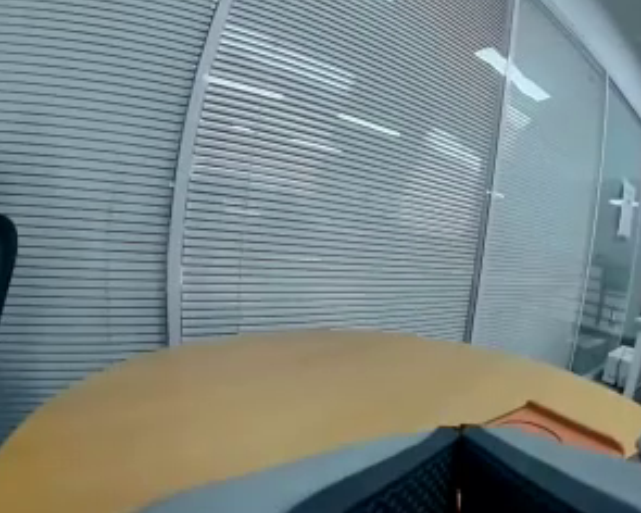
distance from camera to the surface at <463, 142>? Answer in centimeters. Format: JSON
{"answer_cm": 117.8}
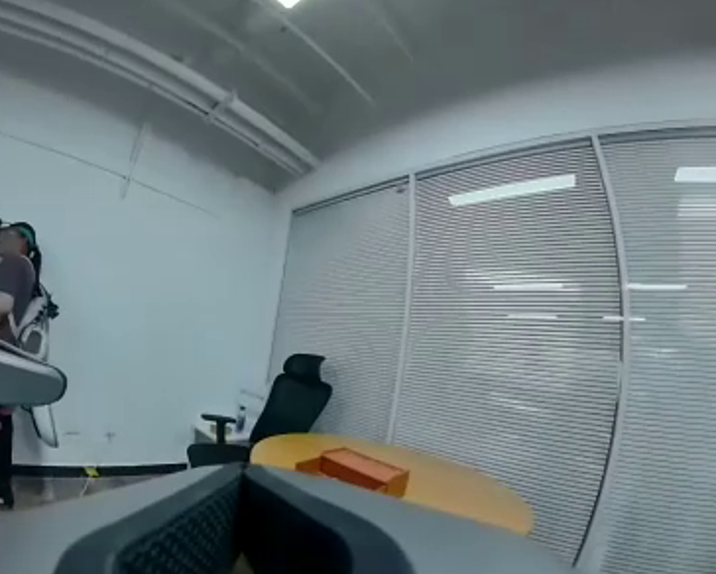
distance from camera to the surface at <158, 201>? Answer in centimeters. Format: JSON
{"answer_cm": 185.1}
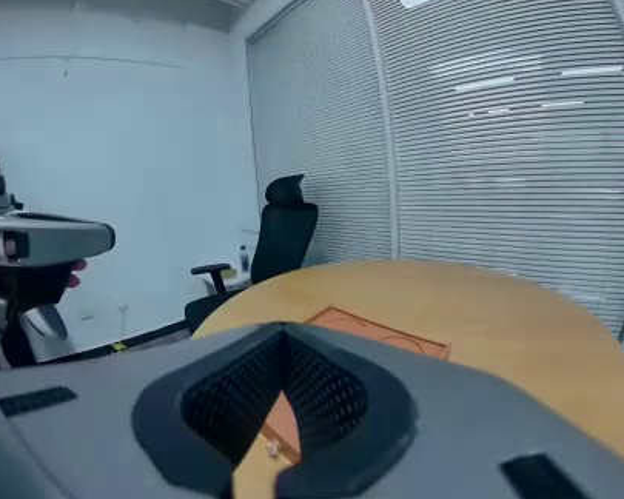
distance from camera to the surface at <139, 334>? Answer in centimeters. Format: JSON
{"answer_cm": 153.4}
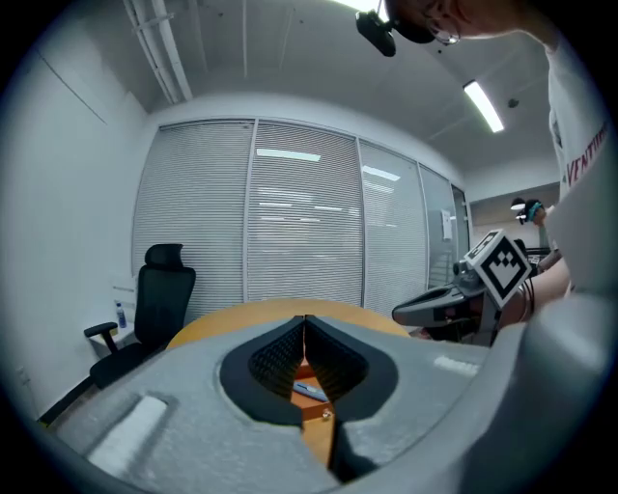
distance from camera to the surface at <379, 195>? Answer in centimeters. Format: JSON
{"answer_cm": 148.6}
